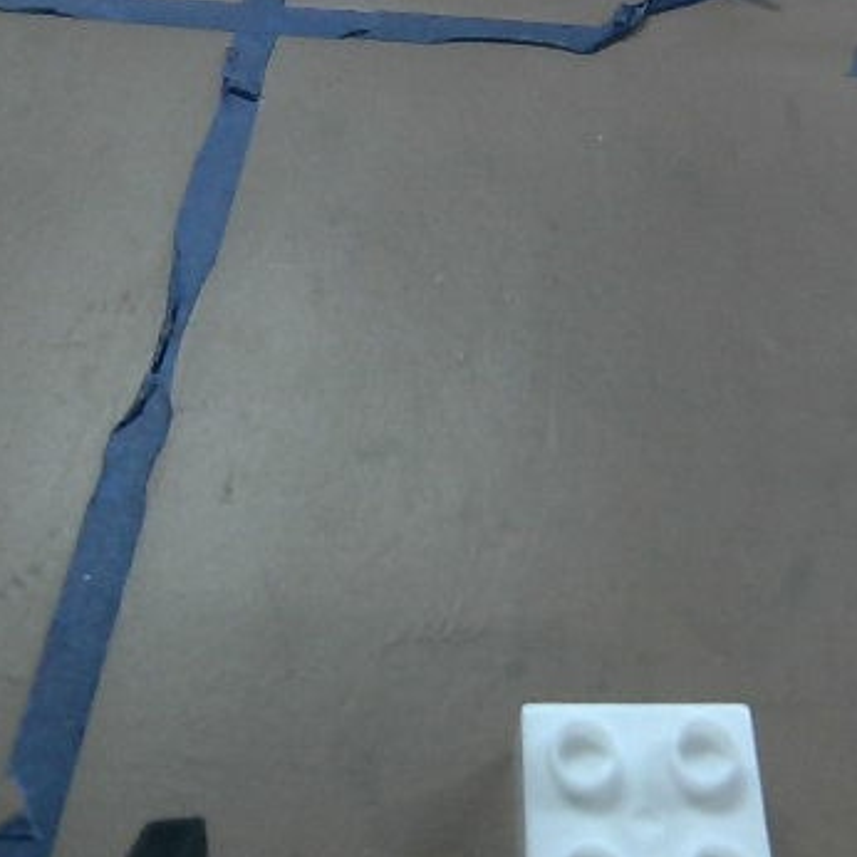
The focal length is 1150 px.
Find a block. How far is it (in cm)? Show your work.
Pixel: (647, 848)
Edges: (523, 839), (766, 839)
Span in pixels = 766 - 523 = 243 px
True span ≈ 3.2 cm
Depth = focal length * true span / span in pixels = 1150 * 3.2 / 243 = 15.1 cm
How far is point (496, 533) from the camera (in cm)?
19.6
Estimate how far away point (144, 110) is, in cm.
24.9
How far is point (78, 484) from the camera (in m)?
0.20
